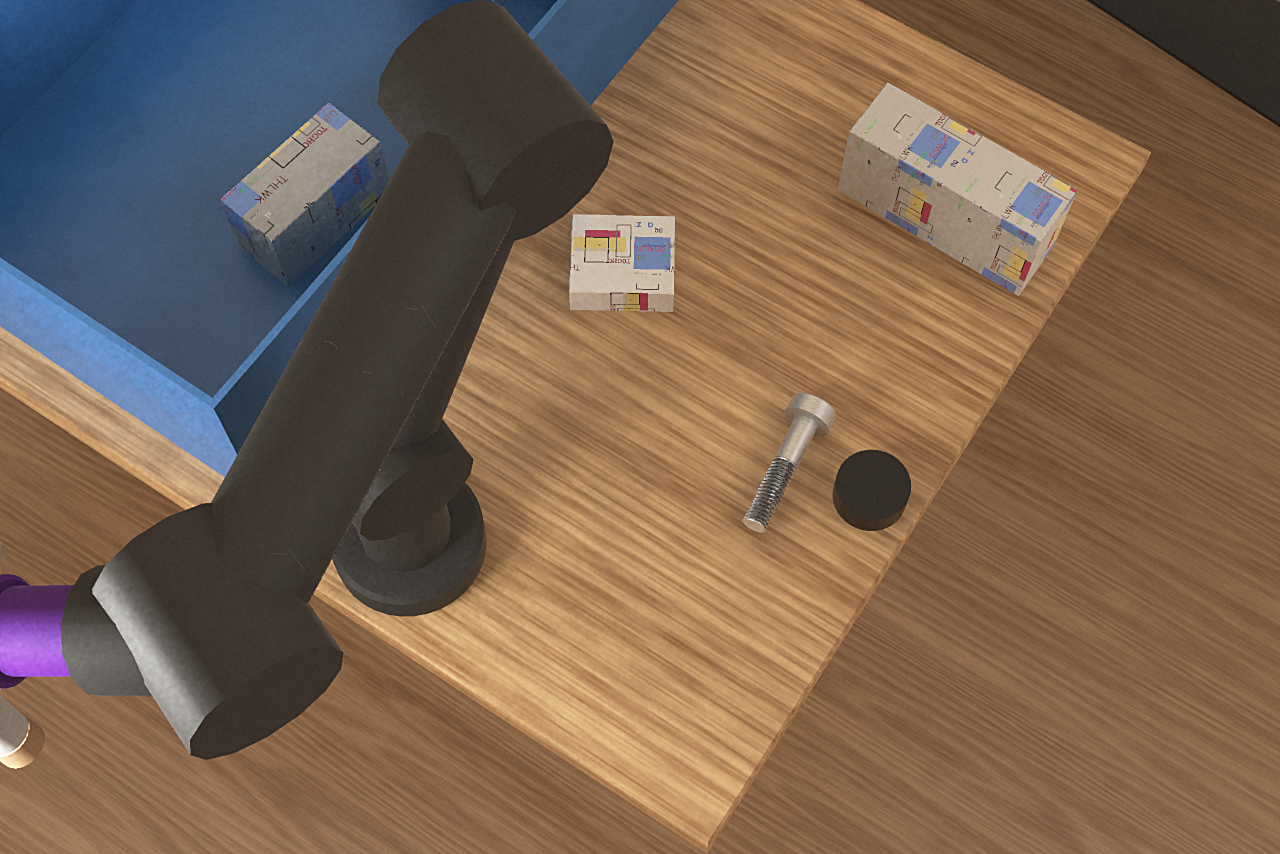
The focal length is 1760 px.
Operator: Range to the bolt at (x=789, y=455) in m?
Robot: 1.3
Operator: Need depth of the cylinder at (x=871, y=490) from the camera. Give it in m.
Robot: 1.3
Operator: What distance separates the box at (x=307, y=194) from the camera in m?
Robot: 1.4
Operator: What depth would a depth sensor at the camera report for pixel (x=875, y=763) in m?
Robot: 2.1
Operator: How far away from the viewer does pixel (x=313, y=85) sit in m?
Robot: 1.5
